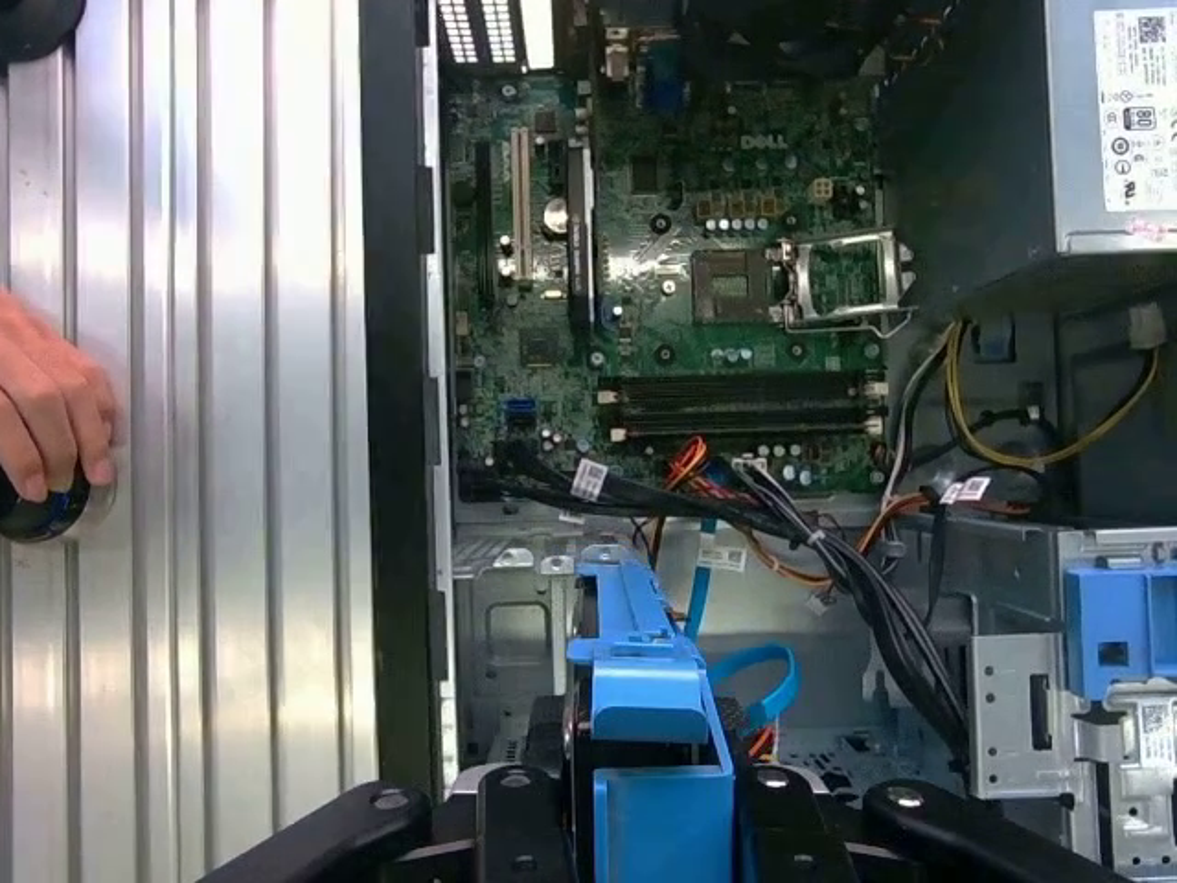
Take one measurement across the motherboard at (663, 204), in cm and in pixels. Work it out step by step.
Physical size: about 22.2 cm
Edge pixels: (661, 41), (668, 456)
Size in the image = sqrt((668 - 661)^2 + (456 - 41)^2) = 415 px
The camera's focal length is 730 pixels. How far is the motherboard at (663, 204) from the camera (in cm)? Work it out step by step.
Distance = focal length * physical size / size in the image = 730 * 22.2 / 415 = 39.1 cm
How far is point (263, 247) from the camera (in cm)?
43.1
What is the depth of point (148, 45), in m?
0.435
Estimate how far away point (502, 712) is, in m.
0.423
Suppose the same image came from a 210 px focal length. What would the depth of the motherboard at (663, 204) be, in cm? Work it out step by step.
Distance = focal length * physical size / size in the image = 210 * 22.2 / 415 = 11.2 cm
